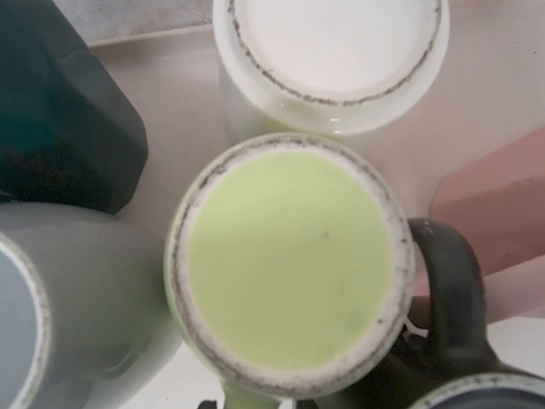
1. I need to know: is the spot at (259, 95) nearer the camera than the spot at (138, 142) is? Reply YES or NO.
YES.
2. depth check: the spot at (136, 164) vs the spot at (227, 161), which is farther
The spot at (136, 164).
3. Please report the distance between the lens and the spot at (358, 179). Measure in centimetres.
9.5 cm.
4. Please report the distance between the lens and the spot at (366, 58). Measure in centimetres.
9.9 cm.
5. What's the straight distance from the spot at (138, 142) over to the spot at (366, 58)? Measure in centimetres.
12.6 cm.
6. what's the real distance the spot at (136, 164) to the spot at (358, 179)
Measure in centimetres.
13.1 cm.
